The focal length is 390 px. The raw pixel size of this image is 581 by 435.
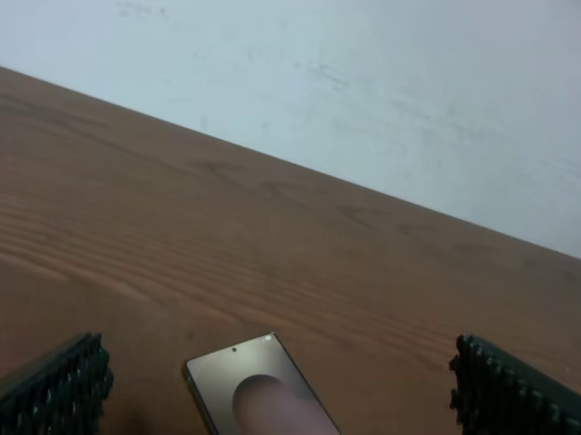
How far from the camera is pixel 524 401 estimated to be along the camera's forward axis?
70 millimetres

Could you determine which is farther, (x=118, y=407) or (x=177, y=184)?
(x=177, y=184)

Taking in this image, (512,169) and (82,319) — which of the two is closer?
(82,319)

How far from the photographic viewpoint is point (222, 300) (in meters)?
0.331

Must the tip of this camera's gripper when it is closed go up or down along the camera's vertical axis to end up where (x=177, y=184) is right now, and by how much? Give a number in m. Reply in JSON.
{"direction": "up", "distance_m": 0.072}

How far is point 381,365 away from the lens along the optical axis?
1.100 feet

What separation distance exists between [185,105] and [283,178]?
0.586 feet

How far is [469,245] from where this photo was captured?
2.008 ft

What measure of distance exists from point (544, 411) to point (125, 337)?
26.2cm

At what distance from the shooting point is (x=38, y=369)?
7.3 centimetres

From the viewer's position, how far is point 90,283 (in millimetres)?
296

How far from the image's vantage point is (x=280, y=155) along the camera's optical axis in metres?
0.619

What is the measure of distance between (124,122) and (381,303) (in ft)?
1.337

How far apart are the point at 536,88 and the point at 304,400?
0.570 metres

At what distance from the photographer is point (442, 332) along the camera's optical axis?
0.403 m

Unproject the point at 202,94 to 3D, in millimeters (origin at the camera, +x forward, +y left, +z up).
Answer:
(567, 127, 177)

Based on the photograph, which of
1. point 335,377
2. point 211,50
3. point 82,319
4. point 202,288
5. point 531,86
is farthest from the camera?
point 531,86

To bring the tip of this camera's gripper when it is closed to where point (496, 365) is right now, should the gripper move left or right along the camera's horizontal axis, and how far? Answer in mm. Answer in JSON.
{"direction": "right", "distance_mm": 43}

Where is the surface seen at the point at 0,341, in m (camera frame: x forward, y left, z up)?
(0.237, 0.177, -0.076)

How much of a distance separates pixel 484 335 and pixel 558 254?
1.392 feet

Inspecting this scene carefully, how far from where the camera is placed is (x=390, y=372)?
0.332 meters

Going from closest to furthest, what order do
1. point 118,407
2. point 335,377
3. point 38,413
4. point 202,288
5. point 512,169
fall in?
point 38,413 < point 118,407 < point 335,377 < point 202,288 < point 512,169

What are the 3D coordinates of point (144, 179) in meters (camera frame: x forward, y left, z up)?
(0.437, 0.162, 0.042)

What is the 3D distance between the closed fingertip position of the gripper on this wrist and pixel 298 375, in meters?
0.203

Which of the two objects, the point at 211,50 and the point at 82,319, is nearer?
the point at 82,319

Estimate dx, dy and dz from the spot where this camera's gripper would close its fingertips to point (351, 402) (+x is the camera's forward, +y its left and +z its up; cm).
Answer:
(19.7, -4.7, -10.5)

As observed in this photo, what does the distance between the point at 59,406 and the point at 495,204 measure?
2.398ft
